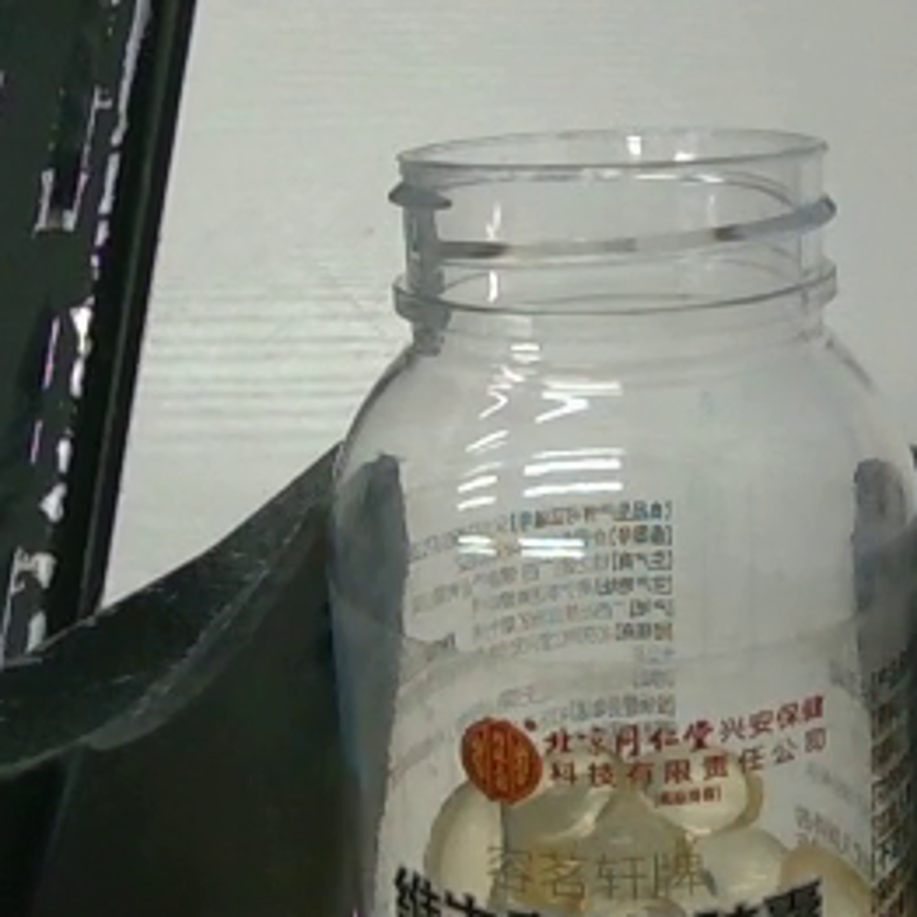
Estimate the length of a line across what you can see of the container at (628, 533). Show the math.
Actual size ≈ 4.6 cm
Edges: (337, 638), (911, 638)
Apparent size = 911 - 337 = 574 px
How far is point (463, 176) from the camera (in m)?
0.096
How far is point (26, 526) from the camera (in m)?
0.344
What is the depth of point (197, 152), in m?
0.378
